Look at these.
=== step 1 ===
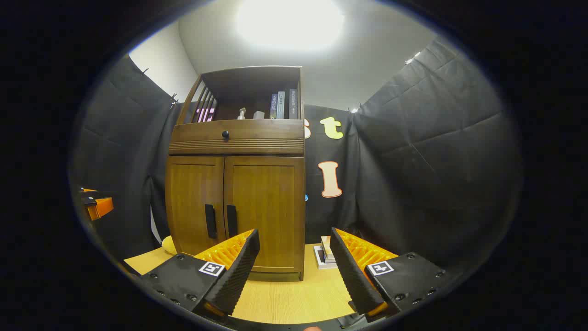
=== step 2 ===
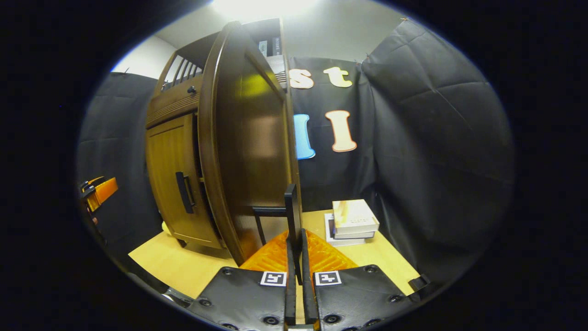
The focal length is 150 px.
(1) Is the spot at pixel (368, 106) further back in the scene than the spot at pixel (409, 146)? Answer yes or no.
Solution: yes
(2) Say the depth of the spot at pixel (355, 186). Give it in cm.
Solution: about 106.7 centimeters
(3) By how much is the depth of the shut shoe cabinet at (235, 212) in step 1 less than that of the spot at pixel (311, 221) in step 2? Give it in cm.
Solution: 36.6 centimeters
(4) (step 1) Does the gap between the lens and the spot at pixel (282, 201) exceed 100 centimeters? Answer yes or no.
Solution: no
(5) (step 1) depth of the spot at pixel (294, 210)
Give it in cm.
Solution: about 48.5 centimeters
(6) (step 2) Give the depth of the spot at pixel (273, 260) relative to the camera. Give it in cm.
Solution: about 8.2 centimeters
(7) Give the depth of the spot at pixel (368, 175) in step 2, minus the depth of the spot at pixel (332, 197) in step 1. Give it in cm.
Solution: -16.6 centimeters
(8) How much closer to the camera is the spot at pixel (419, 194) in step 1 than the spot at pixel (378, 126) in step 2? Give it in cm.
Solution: 33.1 centimeters
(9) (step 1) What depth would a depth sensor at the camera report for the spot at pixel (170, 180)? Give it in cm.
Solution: about 44.0 centimeters
